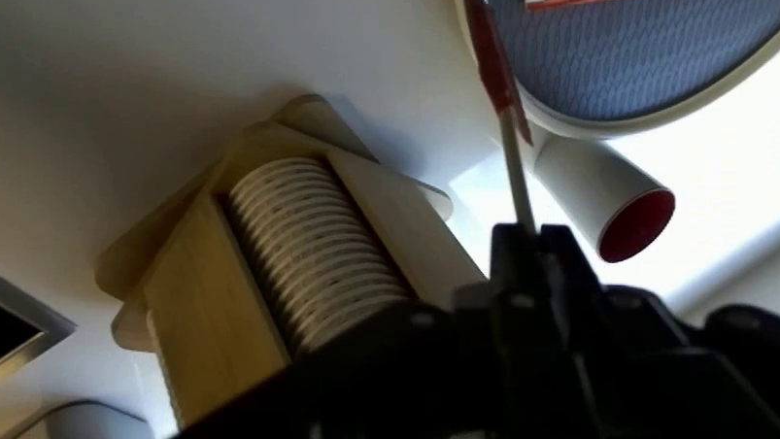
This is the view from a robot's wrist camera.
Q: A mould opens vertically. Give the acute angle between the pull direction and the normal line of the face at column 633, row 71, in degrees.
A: approx. 1°
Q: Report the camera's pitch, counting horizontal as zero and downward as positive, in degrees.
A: approx. 39°
